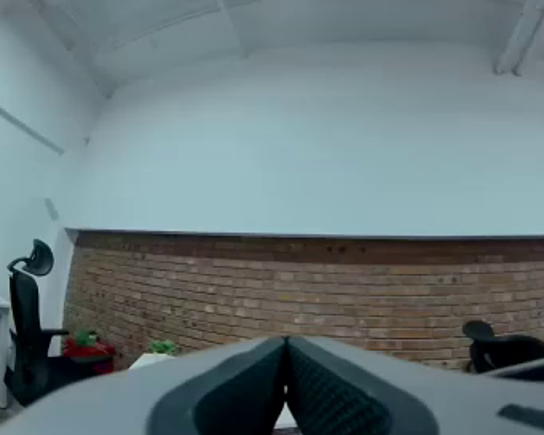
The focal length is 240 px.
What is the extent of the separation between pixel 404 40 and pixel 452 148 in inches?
43.95

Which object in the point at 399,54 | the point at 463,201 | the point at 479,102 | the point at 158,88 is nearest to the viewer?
the point at 463,201

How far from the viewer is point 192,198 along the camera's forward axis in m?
1.538

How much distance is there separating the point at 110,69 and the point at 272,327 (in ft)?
9.668

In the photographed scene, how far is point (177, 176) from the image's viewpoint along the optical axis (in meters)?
1.635

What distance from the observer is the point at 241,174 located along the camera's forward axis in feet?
4.901

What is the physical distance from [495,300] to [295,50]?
7.512 feet

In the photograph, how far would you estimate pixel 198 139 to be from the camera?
170.1 centimetres

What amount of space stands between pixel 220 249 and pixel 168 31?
197.0 centimetres

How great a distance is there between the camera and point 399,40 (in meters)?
1.571

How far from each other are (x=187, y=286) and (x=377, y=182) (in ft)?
4.344

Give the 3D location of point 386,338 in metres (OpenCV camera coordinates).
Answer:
(0.600, 0.640, 1.106)

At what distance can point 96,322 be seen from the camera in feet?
5.218

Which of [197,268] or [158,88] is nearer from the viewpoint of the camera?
[197,268]

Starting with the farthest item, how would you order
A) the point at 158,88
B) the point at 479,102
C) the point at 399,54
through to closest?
the point at 158,88, the point at 399,54, the point at 479,102

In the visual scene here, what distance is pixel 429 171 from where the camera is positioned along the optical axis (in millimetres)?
1191

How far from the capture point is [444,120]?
4.131 feet

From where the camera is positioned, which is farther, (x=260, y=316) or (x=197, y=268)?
(x=197, y=268)

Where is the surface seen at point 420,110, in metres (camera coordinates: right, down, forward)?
(0.946, -0.694, 1.322)

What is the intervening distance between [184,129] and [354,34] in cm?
157.7

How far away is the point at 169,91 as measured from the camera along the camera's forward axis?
2.020 meters

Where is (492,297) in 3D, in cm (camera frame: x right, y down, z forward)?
(122.2, 44.4, 100.9)
